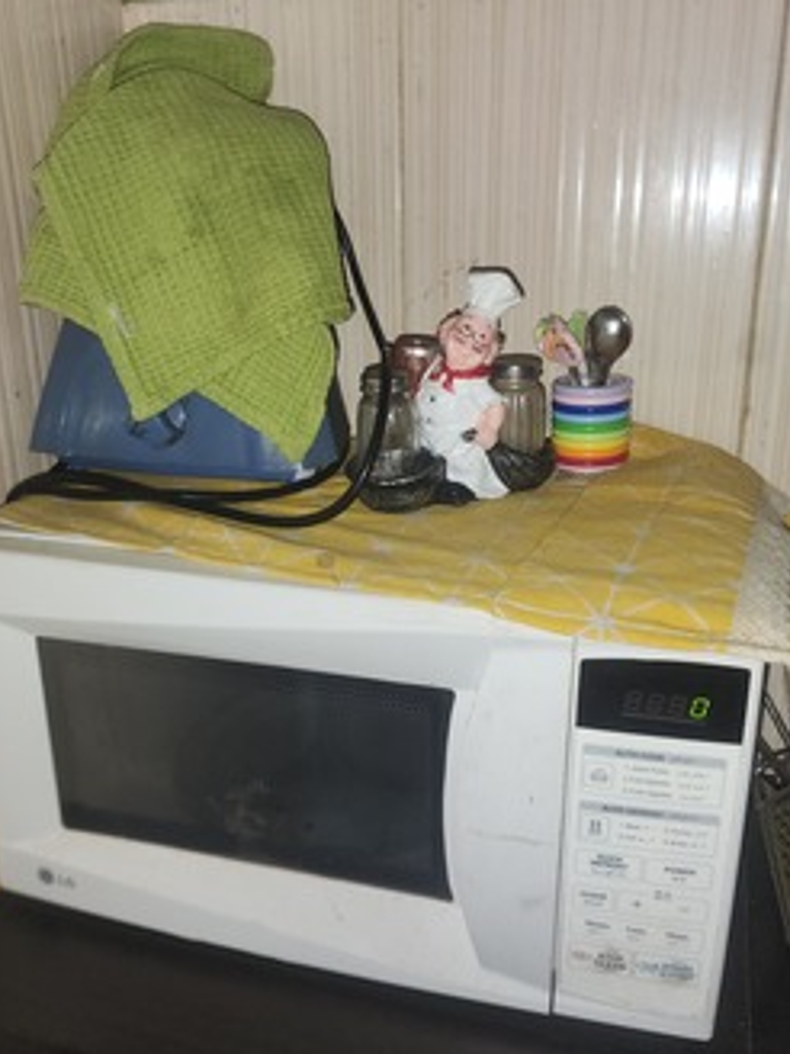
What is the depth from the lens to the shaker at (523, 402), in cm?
63.0
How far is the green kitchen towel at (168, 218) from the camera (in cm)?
64.7
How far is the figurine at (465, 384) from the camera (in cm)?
61.0
